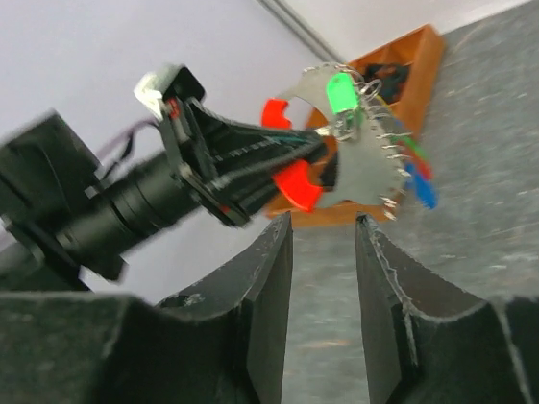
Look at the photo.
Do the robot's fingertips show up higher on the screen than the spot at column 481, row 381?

Yes.

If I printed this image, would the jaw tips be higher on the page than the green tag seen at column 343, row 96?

No.

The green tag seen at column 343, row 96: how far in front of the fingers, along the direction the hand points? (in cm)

Approximately 17.0 cm.

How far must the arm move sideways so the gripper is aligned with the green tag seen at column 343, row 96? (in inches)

Roughly 0.5 in to the right.

